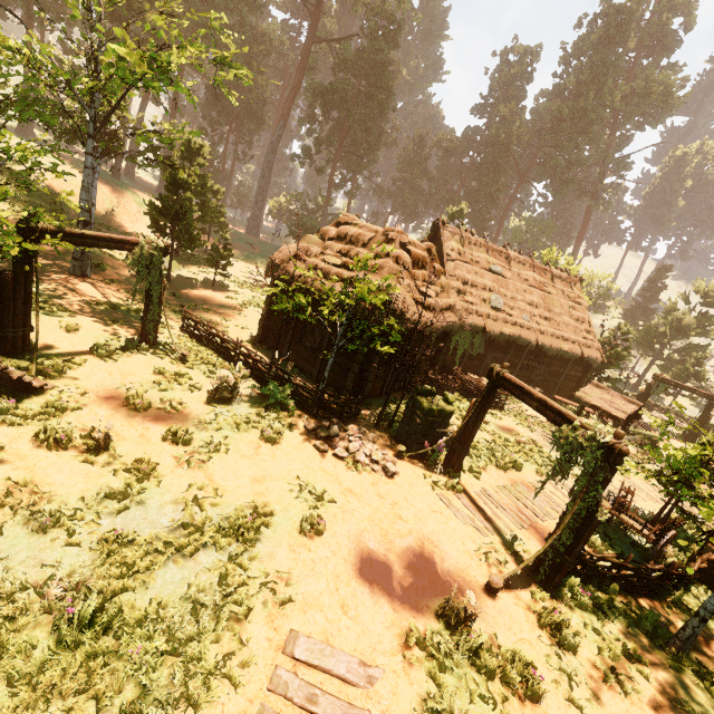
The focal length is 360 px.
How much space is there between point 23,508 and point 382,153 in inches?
3244

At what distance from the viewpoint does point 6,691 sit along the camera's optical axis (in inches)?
148

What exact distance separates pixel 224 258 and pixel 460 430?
61.5 feet

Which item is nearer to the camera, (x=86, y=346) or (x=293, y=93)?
(x=86, y=346)

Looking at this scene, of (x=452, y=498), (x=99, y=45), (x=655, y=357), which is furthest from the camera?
(x=655, y=357)

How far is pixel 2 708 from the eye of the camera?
11.8ft

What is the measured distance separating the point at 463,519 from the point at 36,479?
8939mm

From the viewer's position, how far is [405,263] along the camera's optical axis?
13.5 metres

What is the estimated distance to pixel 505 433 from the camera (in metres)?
15.3

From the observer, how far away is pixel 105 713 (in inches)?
151

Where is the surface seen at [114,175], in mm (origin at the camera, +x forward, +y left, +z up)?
(36844, 25042, 18710)

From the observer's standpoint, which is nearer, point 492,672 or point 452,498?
point 492,672

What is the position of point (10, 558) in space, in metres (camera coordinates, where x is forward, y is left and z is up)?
(4.86, 4.72, -2.74)

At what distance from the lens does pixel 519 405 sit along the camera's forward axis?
19562mm

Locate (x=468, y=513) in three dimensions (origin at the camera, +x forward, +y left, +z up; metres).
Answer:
(9.35, -2.91, -4.11)

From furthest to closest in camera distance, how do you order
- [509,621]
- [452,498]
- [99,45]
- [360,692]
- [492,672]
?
[99,45]
[452,498]
[509,621]
[492,672]
[360,692]

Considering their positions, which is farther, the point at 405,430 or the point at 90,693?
the point at 405,430

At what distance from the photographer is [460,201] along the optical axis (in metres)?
55.5

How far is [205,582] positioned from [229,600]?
48cm

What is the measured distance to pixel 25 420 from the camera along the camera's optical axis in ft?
24.0

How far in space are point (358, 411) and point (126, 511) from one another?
23.2 ft

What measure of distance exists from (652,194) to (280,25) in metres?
75.7

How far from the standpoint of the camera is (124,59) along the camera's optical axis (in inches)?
428
